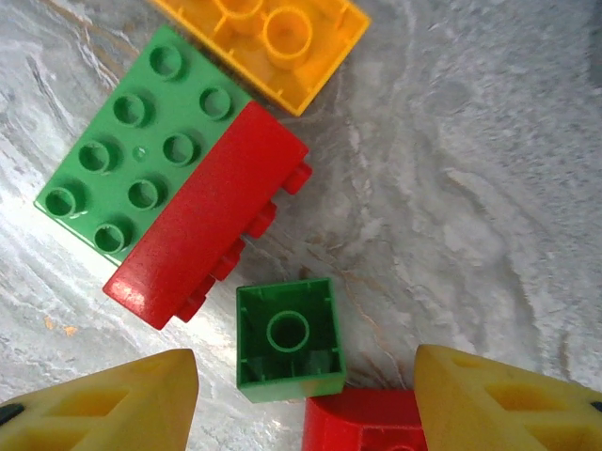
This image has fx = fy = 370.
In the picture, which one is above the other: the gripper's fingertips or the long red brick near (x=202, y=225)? The long red brick near (x=202, y=225).
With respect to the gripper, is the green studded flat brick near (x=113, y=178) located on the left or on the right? left
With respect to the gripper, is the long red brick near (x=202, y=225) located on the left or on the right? left
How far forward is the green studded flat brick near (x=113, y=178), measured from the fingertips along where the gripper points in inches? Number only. 1
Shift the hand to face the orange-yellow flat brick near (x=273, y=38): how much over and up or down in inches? left: 0 and up: 3
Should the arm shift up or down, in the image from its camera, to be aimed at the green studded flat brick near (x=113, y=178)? up
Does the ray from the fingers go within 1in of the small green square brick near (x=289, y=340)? Yes.
